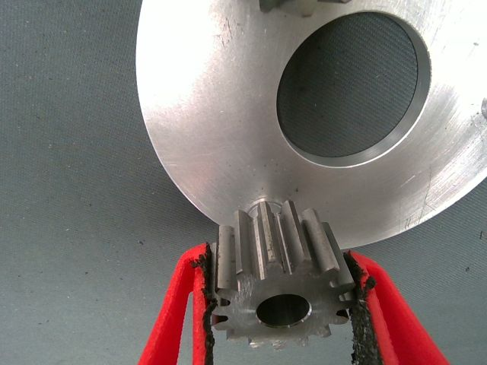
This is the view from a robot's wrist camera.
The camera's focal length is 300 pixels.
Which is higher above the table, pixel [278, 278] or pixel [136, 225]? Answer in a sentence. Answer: The one that's higher is pixel [278, 278].
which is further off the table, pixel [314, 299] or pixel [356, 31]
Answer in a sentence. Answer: Of pixel [314, 299] and pixel [356, 31], pixel [314, 299] is higher.
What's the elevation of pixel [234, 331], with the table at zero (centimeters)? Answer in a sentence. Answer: Measured up from the table, pixel [234, 331] is at 5.0 cm.
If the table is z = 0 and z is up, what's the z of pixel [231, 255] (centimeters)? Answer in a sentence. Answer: Measured up from the table, pixel [231, 255] is at 4.2 cm.
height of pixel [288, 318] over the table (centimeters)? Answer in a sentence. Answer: Relative to the table, the height of pixel [288, 318] is 4.8 cm.
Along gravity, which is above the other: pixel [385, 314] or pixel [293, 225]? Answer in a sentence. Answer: Of pixel [385, 314] and pixel [293, 225], pixel [385, 314] is higher.
